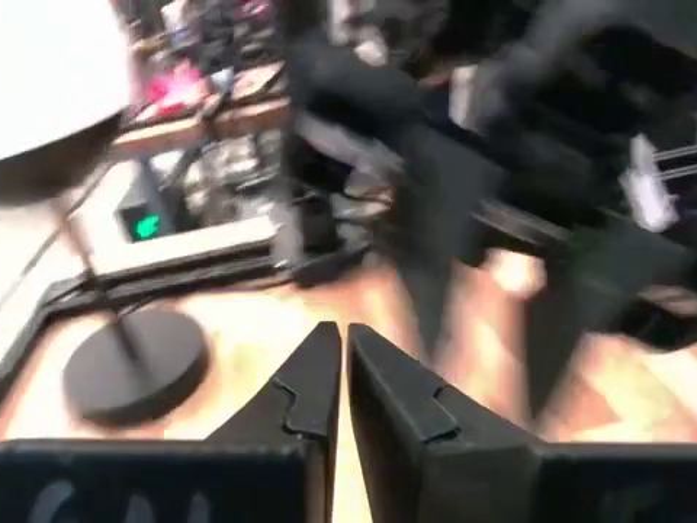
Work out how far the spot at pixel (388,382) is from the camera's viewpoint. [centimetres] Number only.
7.7
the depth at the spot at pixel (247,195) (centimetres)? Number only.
270.8
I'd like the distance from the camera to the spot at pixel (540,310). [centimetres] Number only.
16.9
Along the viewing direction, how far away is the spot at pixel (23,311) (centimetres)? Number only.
231.3
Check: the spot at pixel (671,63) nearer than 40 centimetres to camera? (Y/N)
Y.
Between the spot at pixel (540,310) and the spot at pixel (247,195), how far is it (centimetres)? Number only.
265.4
